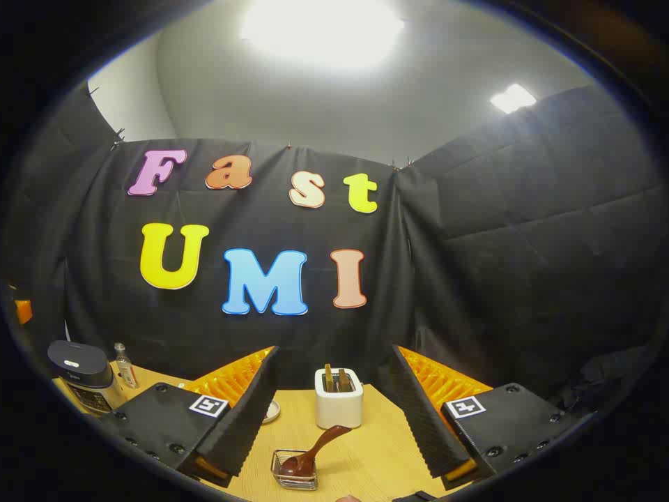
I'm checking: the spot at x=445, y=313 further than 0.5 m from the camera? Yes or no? yes
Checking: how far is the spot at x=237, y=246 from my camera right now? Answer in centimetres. The depth is 95.5 cm.
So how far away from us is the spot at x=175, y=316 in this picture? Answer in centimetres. Depth: 74.8 cm.
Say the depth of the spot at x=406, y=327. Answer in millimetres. The camera is 1032 mm from the spot at x=406, y=327.
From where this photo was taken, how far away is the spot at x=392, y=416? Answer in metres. 0.482 m from the camera.
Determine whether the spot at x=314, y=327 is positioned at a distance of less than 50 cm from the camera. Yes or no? no
